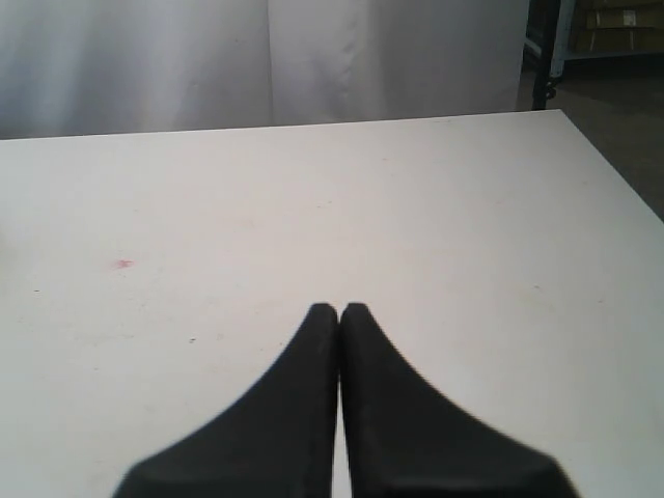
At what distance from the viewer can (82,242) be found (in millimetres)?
481

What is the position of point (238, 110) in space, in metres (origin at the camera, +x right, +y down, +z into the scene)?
(-0.152, -0.192, 0.840)

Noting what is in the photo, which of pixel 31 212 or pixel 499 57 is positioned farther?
pixel 499 57

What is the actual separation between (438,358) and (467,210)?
0.186 metres

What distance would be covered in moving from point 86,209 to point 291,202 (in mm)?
212

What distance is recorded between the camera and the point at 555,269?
407mm

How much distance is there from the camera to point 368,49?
0.779 m

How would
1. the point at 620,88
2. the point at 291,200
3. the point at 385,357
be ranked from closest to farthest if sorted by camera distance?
the point at 385,357 < the point at 291,200 < the point at 620,88

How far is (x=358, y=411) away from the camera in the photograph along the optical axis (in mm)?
74

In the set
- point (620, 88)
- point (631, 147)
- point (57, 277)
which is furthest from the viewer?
point (620, 88)

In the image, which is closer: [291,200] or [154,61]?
[291,200]

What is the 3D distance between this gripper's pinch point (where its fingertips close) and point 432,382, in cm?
22.5

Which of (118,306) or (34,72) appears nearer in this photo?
(118,306)

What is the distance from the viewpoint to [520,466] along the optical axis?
0.179 ft

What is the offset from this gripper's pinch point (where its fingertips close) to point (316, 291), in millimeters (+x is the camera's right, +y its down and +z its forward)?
(-13, 17, 285)

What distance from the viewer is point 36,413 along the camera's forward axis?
326 mm

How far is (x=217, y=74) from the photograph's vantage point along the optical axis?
0.813m

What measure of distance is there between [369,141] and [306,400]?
0.567 m

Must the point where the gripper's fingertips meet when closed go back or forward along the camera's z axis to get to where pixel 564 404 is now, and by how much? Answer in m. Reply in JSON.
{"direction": "forward", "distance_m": 0.187}

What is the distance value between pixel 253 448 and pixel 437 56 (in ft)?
2.793

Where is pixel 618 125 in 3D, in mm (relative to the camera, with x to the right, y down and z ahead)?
(1245, -444, 2233)

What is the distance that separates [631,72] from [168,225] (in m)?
2.968

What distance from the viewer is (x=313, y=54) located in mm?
776

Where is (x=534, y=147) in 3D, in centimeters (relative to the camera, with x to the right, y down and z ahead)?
(23.0, -9.0, 58.1)

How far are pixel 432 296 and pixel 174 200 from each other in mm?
291

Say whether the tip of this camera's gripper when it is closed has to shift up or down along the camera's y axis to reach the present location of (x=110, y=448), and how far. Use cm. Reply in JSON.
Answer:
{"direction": "down", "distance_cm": 9.6}

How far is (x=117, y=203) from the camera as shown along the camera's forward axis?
53.7cm
